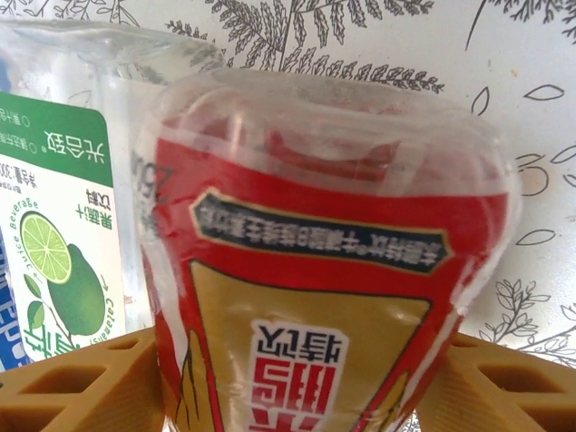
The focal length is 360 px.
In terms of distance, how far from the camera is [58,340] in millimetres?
116

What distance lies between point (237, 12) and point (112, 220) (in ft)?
0.22

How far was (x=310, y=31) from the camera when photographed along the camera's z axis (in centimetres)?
9.3

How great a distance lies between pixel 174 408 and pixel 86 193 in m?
0.05

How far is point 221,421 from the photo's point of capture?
70mm

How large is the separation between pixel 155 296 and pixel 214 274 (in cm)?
1.7

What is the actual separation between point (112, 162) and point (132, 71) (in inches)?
0.81

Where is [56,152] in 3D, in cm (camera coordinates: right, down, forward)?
(-5.6, -1.5, 8.6)

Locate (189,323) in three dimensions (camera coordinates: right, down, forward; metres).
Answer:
(-0.017, 0.019, 0.062)

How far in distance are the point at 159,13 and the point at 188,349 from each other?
101 mm

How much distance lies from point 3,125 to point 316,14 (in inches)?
3.39

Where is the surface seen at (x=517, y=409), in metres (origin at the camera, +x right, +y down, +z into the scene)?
(0.036, 0.031, 0.056)

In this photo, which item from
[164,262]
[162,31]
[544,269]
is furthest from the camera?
[162,31]

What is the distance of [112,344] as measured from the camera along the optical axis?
80mm

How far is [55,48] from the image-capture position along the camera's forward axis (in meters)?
0.08

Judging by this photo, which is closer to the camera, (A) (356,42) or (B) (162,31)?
(A) (356,42)

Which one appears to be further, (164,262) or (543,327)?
(543,327)

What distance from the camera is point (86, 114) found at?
78 mm

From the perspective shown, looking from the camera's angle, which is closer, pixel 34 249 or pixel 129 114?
pixel 129 114

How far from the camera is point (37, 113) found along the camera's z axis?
8.4cm

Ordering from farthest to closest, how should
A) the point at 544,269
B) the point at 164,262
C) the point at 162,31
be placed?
the point at 162,31 → the point at 544,269 → the point at 164,262

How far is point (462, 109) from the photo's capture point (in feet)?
0.28

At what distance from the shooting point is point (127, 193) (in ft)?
0.27
